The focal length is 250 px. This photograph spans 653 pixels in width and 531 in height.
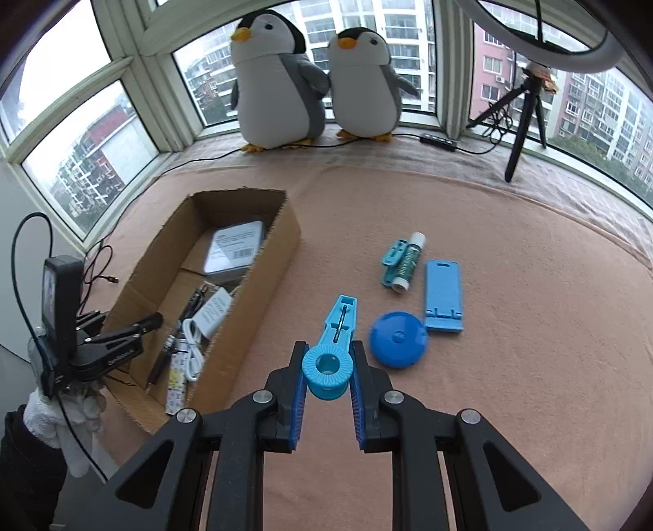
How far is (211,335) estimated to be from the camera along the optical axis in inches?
8.71

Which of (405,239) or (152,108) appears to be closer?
(405,239)

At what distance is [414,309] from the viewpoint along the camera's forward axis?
22.6cm

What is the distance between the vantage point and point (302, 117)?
0.379 metres

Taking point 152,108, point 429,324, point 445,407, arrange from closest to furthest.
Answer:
point 445,407
point 429,324
point 152,108

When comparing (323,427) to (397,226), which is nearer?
(323,427)

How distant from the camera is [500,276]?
0.226 meters

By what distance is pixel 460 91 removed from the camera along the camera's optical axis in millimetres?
296

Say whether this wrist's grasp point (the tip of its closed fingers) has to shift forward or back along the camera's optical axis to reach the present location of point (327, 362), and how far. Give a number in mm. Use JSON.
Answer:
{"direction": "back", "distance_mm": 27}

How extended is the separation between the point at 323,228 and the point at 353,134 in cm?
23.8

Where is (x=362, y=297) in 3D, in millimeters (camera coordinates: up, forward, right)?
(-14, 242, 34)

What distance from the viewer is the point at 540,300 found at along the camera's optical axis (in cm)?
20.1

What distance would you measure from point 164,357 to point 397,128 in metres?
0.534

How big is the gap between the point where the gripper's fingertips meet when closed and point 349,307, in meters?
0.026

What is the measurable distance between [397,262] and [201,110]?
2.362 ft

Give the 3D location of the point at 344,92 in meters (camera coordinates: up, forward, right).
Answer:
(0.317, 0.330, 0.028)

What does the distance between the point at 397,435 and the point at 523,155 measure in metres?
0.545

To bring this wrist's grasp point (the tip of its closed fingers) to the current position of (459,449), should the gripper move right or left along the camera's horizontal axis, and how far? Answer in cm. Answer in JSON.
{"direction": "right", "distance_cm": 3.9}

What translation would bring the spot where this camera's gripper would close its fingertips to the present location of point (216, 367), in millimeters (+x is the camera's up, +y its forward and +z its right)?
(-29, 46, -88)

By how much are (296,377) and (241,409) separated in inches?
1.00

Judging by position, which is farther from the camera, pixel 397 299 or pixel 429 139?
pixel 429 139

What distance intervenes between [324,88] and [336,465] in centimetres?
50.8

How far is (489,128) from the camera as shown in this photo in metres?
0.350

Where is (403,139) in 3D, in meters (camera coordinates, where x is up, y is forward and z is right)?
(0.263, 0.395, 0.139)

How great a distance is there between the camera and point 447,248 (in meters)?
0.255

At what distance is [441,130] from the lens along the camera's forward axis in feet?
1.282

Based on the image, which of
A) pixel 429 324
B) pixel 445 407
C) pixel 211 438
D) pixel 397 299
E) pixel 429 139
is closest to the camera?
pixel 211 438
